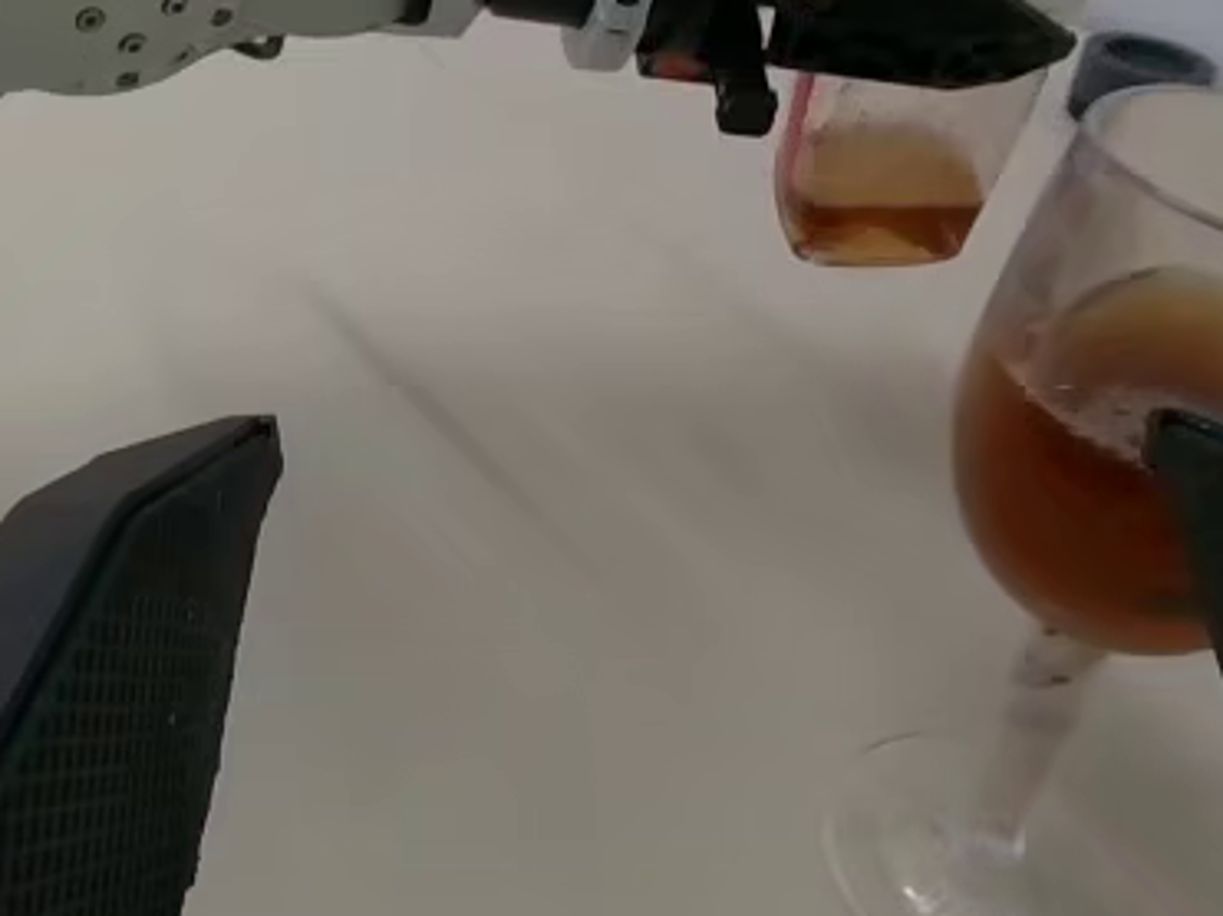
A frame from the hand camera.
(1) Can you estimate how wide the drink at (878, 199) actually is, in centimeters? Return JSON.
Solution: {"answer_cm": 5.1}
